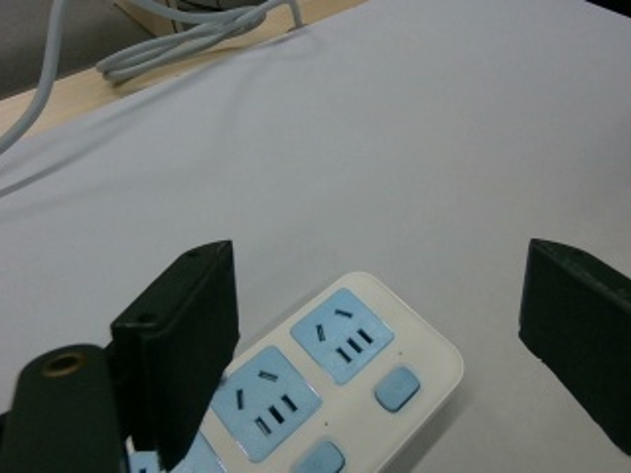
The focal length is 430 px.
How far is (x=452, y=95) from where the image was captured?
34.6cm

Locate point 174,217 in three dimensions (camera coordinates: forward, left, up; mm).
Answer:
(271, 86, 12)

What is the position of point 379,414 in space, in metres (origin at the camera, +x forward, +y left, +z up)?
(0.166, -0.025, -0.070)

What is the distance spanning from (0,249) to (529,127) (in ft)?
1.196

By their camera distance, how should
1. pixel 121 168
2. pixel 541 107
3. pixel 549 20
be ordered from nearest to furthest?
pixel 121 168
pixel 541 107
pixel 549 20

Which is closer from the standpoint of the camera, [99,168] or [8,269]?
[8,269]

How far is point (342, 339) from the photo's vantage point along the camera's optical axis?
186mm

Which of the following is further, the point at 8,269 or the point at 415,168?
the point at 415,168

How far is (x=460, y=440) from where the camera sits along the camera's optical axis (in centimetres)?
18.6

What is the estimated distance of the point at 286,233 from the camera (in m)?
0.261

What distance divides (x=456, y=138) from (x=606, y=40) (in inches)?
9.42

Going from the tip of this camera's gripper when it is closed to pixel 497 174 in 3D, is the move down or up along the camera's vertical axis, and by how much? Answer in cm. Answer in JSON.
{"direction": "up", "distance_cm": 5.1}

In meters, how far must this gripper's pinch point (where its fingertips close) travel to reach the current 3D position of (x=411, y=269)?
0.136

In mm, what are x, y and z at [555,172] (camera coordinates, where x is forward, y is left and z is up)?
(289, -169, 45)

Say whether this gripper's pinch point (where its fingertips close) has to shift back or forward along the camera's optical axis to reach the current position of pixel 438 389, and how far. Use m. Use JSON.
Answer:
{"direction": "forward", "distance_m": 0.059}

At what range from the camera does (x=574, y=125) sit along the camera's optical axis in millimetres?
321

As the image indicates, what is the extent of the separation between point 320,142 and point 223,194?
8.0cm

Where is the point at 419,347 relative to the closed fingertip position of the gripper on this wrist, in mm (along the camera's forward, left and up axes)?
(70, -27, -41)

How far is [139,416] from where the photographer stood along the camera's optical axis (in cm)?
7.1

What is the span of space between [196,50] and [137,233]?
21.1 cm

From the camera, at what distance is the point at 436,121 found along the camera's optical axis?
32.6cm

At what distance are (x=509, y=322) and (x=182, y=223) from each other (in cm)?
19.8

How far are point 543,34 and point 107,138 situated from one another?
16.15 inches

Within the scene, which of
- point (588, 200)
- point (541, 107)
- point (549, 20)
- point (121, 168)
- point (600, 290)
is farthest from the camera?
point (549, 20)

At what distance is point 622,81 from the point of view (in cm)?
35.7

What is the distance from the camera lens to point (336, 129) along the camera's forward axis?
0.321 m

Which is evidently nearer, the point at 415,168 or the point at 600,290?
the point at 600,290
